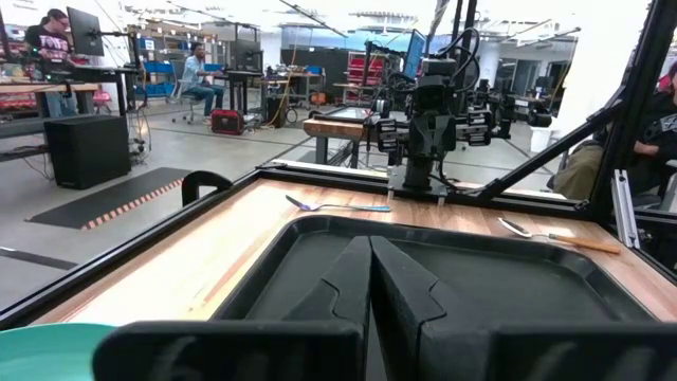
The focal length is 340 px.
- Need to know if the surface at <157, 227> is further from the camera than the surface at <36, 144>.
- no
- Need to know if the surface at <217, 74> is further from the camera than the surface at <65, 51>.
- yes
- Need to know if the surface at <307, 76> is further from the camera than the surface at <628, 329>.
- yes
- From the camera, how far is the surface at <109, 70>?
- 3.60 meters
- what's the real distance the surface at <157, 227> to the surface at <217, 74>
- 5.26 meters
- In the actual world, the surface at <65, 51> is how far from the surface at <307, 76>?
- 2.96 meters
